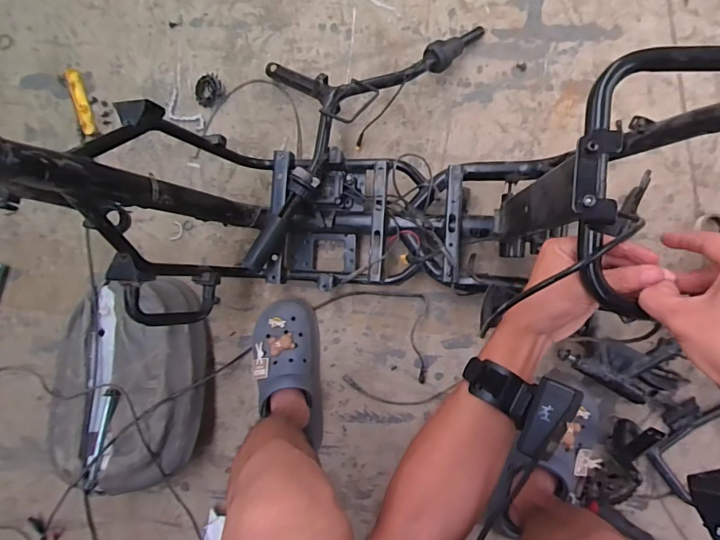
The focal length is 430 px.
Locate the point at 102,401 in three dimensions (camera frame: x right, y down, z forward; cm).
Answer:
(-40.3, 20.7, 67.0)

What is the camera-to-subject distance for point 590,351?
2.269ft

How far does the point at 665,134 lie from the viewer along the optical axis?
0.499 metres

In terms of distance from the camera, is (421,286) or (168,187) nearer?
(168,187)

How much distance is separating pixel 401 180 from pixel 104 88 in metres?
0.592

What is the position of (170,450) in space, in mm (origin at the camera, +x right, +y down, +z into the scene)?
(-295, 281, 666)

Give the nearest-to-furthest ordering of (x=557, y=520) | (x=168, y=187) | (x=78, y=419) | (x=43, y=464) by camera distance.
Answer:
(x=557, y=520) → (x=168, y=187) → (x=78, y=419) → (x=43, y=464)

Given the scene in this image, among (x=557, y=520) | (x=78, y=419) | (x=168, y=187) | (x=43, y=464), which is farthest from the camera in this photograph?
(x=43, y=464)

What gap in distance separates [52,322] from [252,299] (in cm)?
35.9

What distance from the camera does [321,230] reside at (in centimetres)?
76.0

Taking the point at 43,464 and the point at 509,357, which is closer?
the point at 509,357

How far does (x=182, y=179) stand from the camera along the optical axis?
31.48 inches

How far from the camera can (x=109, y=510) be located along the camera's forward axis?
0.716m

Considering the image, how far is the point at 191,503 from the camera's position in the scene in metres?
0.732

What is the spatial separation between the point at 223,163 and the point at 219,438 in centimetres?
49.6

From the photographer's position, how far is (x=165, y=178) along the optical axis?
0.802m

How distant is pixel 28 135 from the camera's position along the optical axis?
2.607ft

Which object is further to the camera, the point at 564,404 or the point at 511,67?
the point at 511,67

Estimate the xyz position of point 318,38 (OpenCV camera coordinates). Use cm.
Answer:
(-8.0, -45.4, 83.2)

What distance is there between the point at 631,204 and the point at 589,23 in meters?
0.354

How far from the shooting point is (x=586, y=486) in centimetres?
68.5

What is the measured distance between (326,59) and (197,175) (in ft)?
1.087

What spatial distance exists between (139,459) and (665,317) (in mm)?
701
